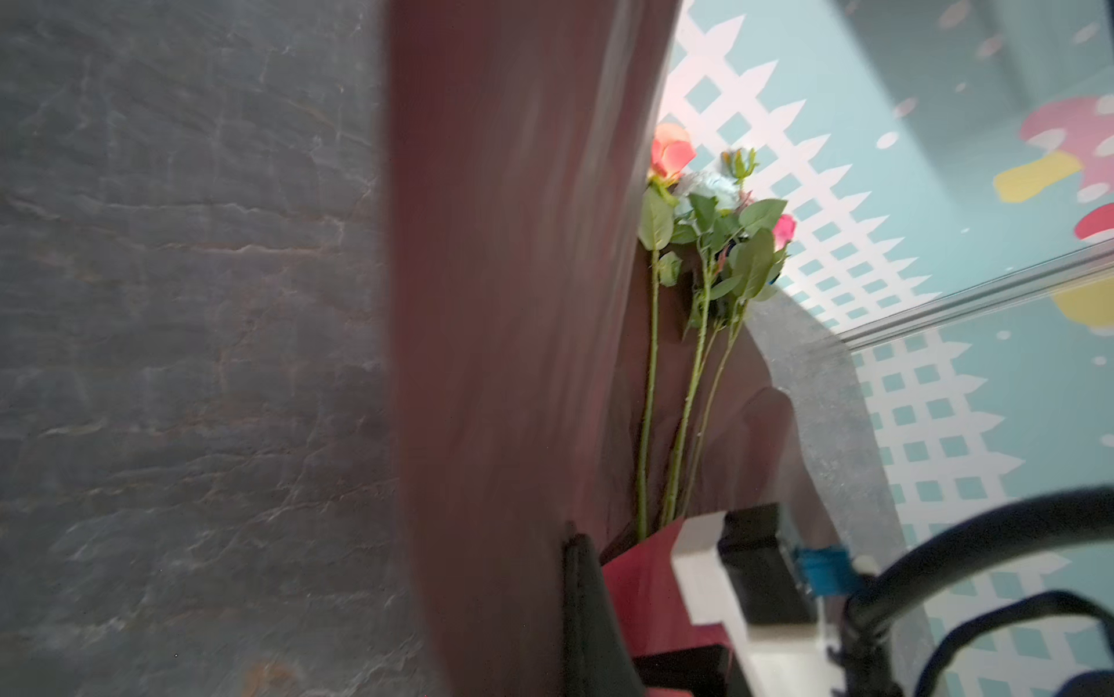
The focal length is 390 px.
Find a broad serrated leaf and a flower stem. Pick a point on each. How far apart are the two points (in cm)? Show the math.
Broad serrated leaf: pixel (760, 216), depth ≈ 42.2 cm
Flower stem: pixel (651, 369), depth ≈ 34.8 cm
Difference across the image ≈ 20.0 cm
Depth difference = 42.2 − 34.8 = 7.4 cm
Straight-line distance = √(difference across the image² + depth difference²) = √(20.0² + 7.4²) = 21.3 cm
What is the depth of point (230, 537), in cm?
15.5
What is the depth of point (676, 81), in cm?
43.1
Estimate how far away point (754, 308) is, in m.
0.54
